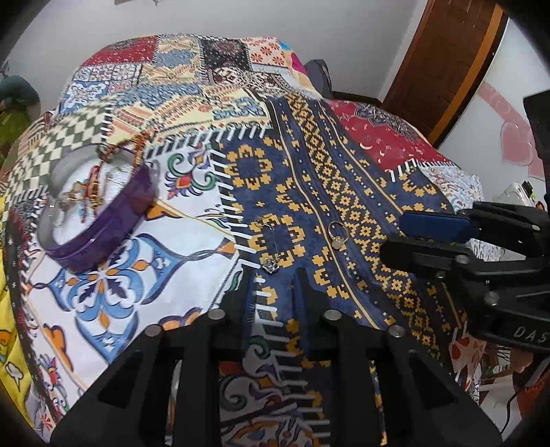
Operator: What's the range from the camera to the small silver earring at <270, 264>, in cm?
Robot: In this image, the depth of the small silver earring at <270, 264> is roughly 13.7 centimeters.
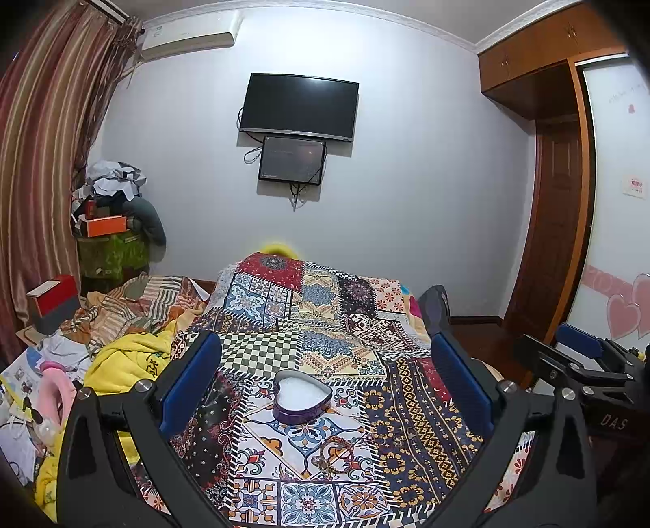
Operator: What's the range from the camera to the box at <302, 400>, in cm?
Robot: In this image, the depth of the box at <302, 400> is roughly 35.5 centimeters.
